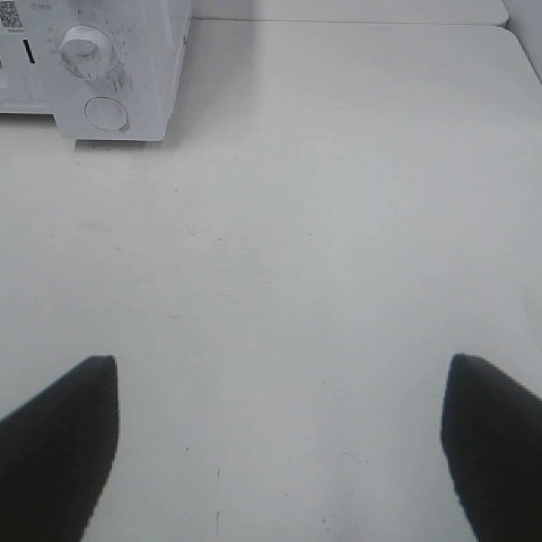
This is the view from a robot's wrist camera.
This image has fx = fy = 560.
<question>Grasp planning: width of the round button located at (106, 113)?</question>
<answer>~3.5 centimetres</answer>
